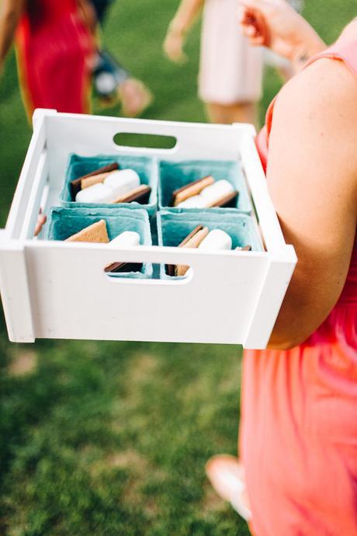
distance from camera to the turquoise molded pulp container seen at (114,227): 34.3 inches
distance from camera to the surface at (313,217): 29.6 inches
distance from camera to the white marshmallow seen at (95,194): 35.4 inches
